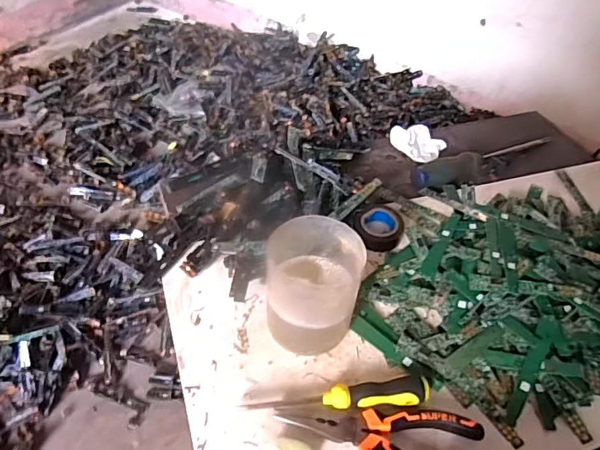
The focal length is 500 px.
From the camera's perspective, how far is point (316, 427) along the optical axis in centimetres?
37.1

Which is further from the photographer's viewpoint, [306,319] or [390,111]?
[390,111]

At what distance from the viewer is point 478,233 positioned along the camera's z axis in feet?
1.701

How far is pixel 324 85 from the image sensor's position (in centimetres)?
133.3

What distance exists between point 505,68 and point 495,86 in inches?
1.97

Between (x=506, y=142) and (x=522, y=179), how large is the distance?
0.219 ft

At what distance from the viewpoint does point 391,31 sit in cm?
132.5

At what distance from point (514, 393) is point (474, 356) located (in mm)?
41

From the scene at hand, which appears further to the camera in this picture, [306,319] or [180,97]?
[180,97]

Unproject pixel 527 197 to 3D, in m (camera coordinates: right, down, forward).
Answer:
(0.264, -0.031, 0.574)

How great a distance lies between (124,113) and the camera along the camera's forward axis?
49.22 inches

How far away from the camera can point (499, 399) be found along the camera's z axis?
0.409 meters

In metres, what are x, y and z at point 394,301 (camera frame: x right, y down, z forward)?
(0.089, 0.072, 0.468)

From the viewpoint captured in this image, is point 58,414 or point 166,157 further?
point 166,157

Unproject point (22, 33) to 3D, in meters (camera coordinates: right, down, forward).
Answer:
(-0.790, -0.545, 1.411)

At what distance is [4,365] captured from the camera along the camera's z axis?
79.9 cm

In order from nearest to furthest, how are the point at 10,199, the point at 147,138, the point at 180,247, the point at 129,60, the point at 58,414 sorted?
the point at 180,247 → the point at 58,414 → the point at 10,199 → the point at 147,138 → the point at 129,60

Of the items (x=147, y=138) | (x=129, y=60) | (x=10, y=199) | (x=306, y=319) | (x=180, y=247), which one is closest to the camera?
(x=306, y=319)

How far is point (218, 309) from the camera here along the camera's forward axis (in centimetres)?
44.7

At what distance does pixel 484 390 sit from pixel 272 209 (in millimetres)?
257

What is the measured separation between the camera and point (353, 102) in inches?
51.77

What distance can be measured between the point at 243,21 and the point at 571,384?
140.0 centimetres

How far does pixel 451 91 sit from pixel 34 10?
1181 millimetres
